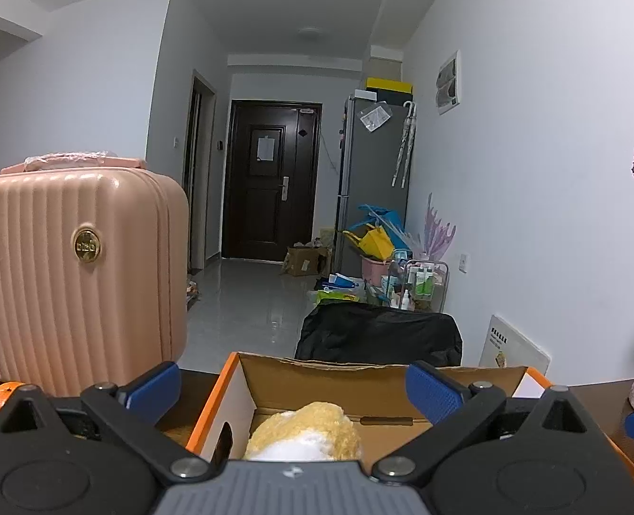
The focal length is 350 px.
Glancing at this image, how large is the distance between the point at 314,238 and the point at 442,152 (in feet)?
9.073

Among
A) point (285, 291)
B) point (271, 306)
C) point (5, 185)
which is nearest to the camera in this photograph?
point (5, 185)

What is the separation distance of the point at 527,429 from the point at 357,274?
281.8 centimetres

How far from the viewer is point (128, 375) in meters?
0.259

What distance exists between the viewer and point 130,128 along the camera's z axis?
2.197m

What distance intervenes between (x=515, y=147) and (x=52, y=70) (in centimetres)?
329.0

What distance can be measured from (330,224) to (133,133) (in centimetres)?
286.6

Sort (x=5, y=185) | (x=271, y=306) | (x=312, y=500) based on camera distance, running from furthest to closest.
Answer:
(x=271, y=306)
(x=5, y=185)
(x=312, y=500)

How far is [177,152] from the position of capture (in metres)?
2.849

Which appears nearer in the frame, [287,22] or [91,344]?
[91,344]

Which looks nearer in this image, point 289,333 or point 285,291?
point 289,333

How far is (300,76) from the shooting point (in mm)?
4164

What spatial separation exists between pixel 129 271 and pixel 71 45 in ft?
10.269

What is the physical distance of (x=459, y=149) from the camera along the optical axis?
1767 millimetres

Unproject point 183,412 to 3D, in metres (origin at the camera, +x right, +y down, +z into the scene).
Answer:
(-0.135, 0.157, 0.319)

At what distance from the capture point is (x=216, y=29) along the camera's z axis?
3.121 metres

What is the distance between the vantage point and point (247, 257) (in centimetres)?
466.2

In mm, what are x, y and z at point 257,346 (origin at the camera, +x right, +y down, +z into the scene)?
(-378, 564, 2180)

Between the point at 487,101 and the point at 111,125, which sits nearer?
the point at 487,101

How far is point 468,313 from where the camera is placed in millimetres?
1523

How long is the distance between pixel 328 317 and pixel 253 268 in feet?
10.435

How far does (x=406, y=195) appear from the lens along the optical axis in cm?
279.7

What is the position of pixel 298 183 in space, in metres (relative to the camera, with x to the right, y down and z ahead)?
(-0.228, -0.958, 4.499)
